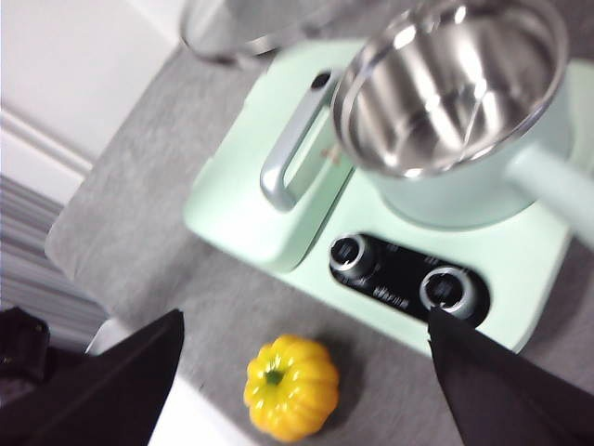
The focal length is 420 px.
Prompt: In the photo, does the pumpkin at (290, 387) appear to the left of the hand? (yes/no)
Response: Yes

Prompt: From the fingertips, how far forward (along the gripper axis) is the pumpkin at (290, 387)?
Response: About 162 mm

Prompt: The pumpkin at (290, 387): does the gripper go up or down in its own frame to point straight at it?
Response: Down

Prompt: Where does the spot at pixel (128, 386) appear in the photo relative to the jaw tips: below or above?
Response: Below

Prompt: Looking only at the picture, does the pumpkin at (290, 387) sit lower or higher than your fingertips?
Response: Lower

